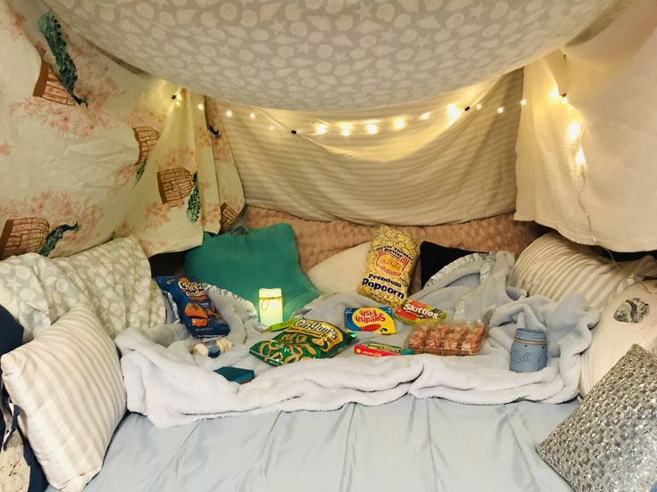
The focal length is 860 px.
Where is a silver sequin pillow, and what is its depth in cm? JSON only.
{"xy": [611, 430], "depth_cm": 182.7}
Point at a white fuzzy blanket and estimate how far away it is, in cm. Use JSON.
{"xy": [362, 377], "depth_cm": 217.1}
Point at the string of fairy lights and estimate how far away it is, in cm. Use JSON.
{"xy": [411, 119], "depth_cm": 284.4}
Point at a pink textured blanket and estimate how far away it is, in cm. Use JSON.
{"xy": [357, 234], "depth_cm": 306.7}
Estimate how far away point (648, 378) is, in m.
1.854
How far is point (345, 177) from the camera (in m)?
2.984
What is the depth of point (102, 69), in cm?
231.6
